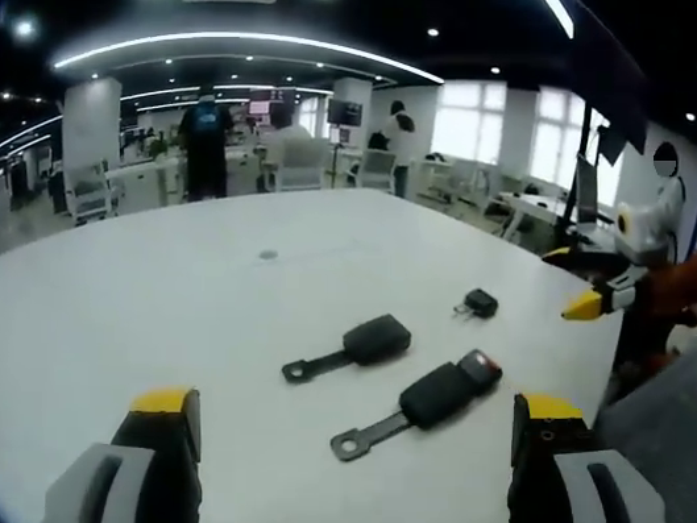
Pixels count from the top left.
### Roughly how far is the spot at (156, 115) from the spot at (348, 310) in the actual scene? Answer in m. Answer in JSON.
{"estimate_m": 6.50}

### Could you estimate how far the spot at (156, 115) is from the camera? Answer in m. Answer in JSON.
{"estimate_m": 4.29}

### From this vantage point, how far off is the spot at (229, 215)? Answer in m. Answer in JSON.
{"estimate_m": 0.79}

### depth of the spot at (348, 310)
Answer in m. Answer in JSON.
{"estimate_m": 0.41}

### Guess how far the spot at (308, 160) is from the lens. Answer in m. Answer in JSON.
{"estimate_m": 2.70}

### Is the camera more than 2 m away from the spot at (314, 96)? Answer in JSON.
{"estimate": true}

